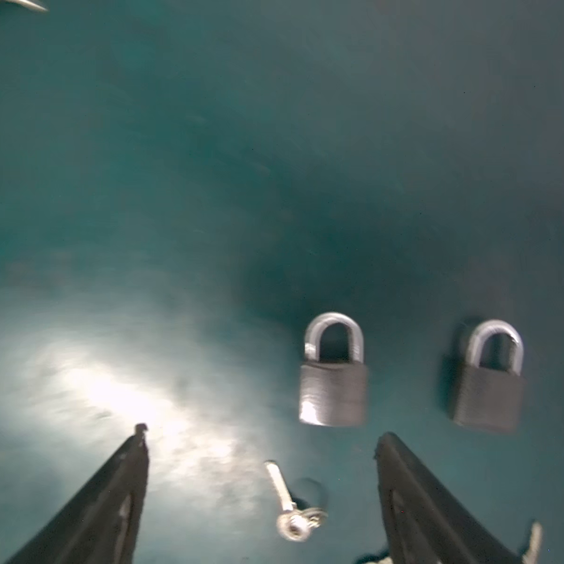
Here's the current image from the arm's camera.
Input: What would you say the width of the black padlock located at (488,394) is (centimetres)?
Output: It's about 3.1 cm across.
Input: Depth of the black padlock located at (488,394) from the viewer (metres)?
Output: 0.156 m, roughly.
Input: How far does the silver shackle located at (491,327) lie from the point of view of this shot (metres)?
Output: Approximately 0.159 m.
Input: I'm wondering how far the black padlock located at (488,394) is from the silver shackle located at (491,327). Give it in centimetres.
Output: Roughly 3.1 cm.
